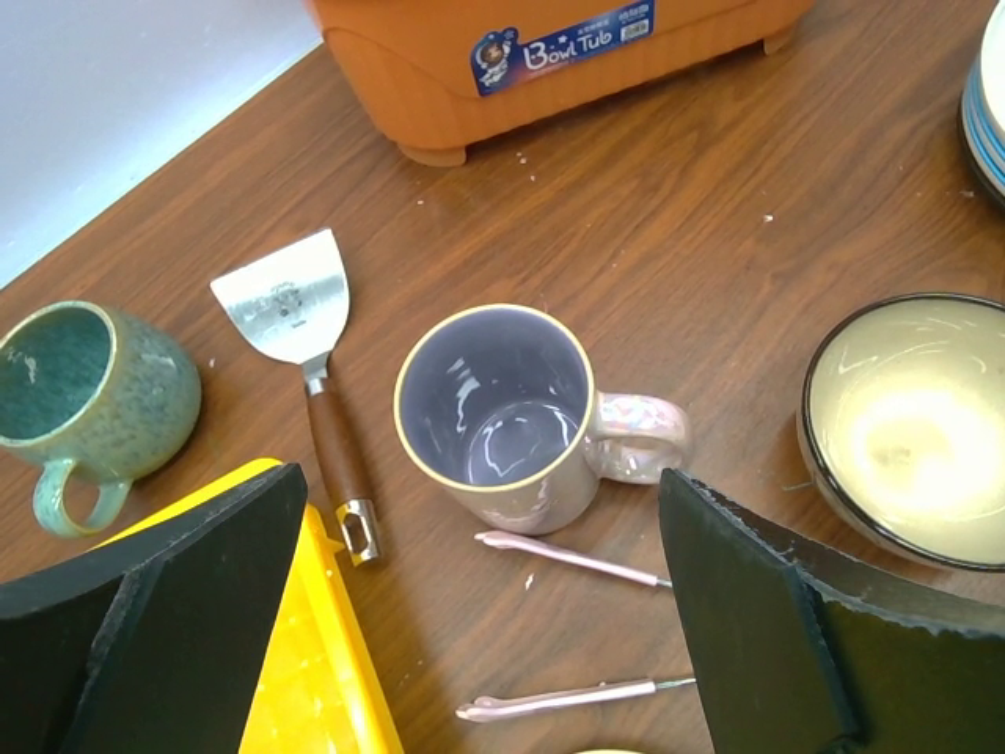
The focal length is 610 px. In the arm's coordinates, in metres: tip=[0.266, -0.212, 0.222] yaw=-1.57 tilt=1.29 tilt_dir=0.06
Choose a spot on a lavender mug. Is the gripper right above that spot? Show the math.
Lavender mug: pixel (504, 417)
Going straight down, the gripper lands at: (572, 586)
Error right in the image ~ -0.033 m
Error up in the image ~ 0.093 m
Image right, in the arm's axes = (cos(yaw), sin(yaw)) = (cos(-1.57), sin(-1.57)) = (0.001, -1.000)
Image up, in the arm's axes = (-sin(yaw), cos(yaw)) = (1.000, 0.001)
Move = error right * image right + error up * image up = -0.033 * (0.001, -1.000) + 0.093 * (1.000, 0.001) = (0.093, 0.033) m
Target = tip + move = (0.266, -0.212) + (0.093, 0.033) = (0.359, -0.179) m
Distance to move = sqrt(0.093**2 + 0.033**2) = 0.099 m
Lined up (within 0.02 m)? 0.099 >= 0.02, so no
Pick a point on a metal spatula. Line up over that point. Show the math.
Metal spatula: pixel (288, 299)
Going straight down, the gripper lands at: (572, 586)
Error right in the image ~ -0.184 m
Error up in the image ~ 0.189 m
Image right, in the arm's axes = (cos(yaw), sin(yaw)) = (cos(-1.57), sin(-1.57)) = (0.001, -1.000)
Image up, in the arm's axes = (-sin(yaw), cos(yaw)) = (1.000, 0.001)
Move = error right * image right + error up * image up = -0.184 * (0.001, -1.000) + 0.189 * (1.000, 0.001) = (0.189, 0.184) m
Target = tip + move = (0.266, -0.212) + (0.189, 0.184) = (0.455, -0.028) m
Distance to move = sqrt(0.189**2 + 0.184**2) = 0.264 m
Lined up before the move (within 0.02 m)? 0.264 >= 0.02, so no
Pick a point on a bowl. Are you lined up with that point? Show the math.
Bowl: pixel (902, 409)
Going straight down, the gripper lands at: (572, 586)
Error right in the image ~ 0.182 m
Error up in the image ~ 0.084 m
Image right, in the arm's axes = (cos(yaw), sin(yaw)) = (cos(-1.57), sin(-1.57)) = (0.001, -1.000)
Image up, in the arm's axes = (-sin(yaw), cos(yaw)) = (1.000, 0.001)
Move = error right * image right + error up * image up = 0.182 * (0.001, -1.000) + 0.084 * (1.000, 0.001) = (0.084, -0.182) m
Target = tip + move = (0.266, -0.212) + (0.084, -0.182) = (0.350, -0.394) m
Distance to move = sqrt(0.084**2 + (-0.182)**2) = 0.200 m
Lined up (within 0.02 m)? 0.200 >= 0.02, so no
